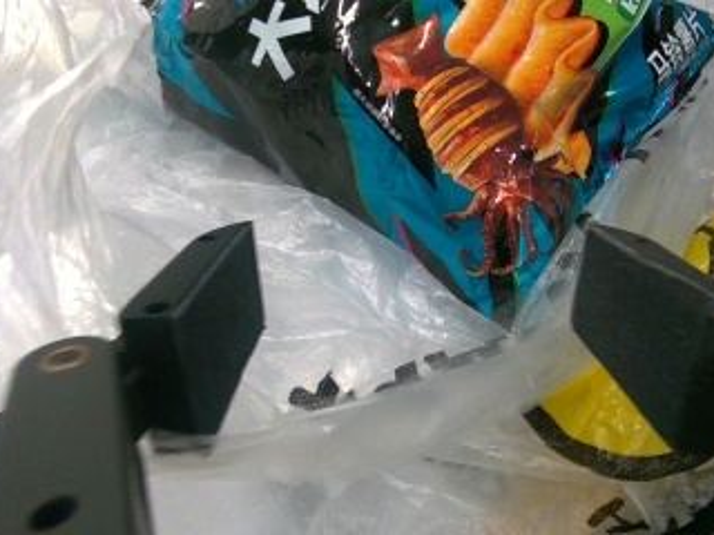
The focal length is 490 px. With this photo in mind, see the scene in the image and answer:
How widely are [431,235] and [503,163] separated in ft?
0.105

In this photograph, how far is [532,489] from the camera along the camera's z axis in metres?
0.141

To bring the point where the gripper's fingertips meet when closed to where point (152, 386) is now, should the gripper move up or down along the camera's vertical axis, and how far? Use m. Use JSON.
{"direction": "down", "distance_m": 0.023}

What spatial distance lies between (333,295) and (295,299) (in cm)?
1.4

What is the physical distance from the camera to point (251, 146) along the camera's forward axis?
0.205 m

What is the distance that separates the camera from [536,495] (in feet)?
0.458

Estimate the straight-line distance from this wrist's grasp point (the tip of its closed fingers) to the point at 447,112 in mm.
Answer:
64

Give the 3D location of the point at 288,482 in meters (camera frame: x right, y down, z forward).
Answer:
(-0.019, 0.061, 0.139)

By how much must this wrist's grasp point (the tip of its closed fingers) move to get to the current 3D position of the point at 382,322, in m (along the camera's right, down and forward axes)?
(-0.002, 0.024, 0.062)

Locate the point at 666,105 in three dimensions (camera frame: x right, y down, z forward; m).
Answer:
(0.114, -0.060, 0.171)

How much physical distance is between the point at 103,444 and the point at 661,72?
19.9 centimetres

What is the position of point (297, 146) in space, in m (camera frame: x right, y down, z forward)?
(-0.022, -0.045, 0.180)

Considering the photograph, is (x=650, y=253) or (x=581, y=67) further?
(x=581, y=67)

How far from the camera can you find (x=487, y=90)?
149mm

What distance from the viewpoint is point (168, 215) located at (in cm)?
20.0

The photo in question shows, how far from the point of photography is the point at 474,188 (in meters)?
0.149

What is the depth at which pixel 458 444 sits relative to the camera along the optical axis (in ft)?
0.468

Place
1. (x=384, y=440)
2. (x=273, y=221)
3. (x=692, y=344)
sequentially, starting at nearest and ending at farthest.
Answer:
(x=692, y=344) → (x=384, y=440) → (x=273, y=221)

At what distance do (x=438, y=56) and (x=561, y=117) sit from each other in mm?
44

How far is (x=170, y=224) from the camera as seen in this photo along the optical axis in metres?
0.197

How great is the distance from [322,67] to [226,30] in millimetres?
43

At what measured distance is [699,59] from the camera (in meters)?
0.176

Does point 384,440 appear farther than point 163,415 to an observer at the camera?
Yes

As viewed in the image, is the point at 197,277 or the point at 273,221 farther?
the point at 273,221

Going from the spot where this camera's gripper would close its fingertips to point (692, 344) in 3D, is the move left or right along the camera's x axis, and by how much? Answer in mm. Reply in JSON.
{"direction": "right", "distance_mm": 40}

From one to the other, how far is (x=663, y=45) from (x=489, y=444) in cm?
15.3

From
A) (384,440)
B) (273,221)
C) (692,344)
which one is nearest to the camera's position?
(692,344)
